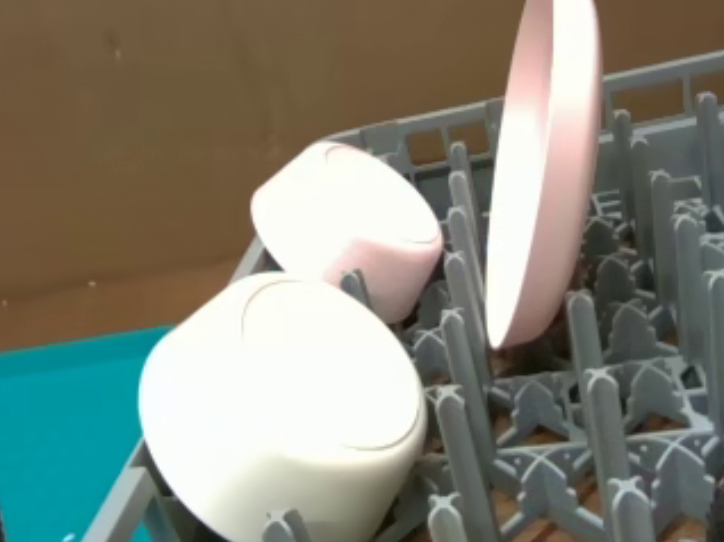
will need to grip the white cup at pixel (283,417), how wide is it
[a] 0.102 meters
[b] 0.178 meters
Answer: a
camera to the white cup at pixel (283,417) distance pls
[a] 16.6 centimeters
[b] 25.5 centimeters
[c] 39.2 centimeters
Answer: b
